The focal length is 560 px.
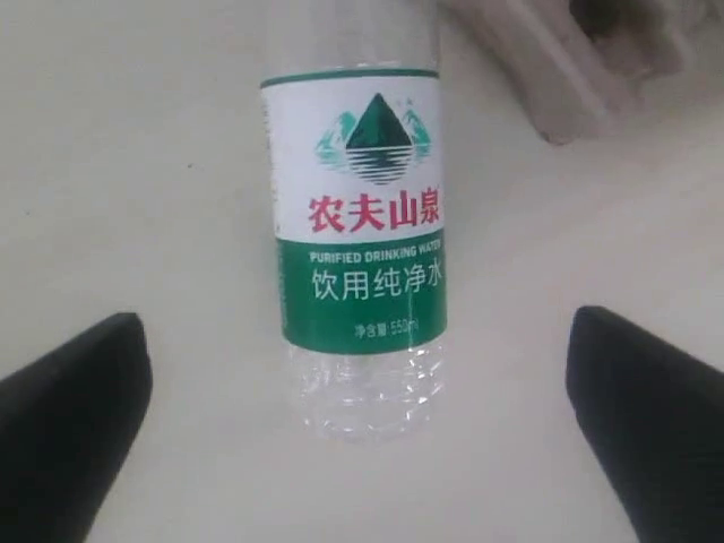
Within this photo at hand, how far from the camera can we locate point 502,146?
0.765 feet

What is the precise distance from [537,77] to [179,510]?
231mm

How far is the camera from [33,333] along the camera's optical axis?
9.22 inches

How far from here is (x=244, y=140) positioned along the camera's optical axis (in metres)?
0.228

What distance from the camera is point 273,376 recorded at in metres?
0.241

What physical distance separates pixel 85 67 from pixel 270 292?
11.5cm

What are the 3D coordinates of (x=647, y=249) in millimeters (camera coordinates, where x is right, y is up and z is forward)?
(124, -1, 242)

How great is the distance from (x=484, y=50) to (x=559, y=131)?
0.148ft

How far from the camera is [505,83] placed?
229 mm

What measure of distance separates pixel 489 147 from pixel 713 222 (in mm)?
103

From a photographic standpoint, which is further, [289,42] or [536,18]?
[289,42]

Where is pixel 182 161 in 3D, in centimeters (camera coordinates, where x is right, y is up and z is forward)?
(-7.2, 3.5, 22.8)

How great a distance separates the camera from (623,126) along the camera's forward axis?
9.24 inches

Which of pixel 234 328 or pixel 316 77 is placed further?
pixel 234 328

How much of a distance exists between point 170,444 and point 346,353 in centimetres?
11.2

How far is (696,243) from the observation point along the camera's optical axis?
243 mm

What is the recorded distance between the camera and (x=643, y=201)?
0.239 m

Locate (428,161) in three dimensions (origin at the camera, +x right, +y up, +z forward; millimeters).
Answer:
(22, 27, 176)

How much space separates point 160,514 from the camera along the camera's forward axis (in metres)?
0.247

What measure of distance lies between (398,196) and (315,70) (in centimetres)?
4.5

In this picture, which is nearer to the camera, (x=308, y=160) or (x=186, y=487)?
(x=308, y=160)
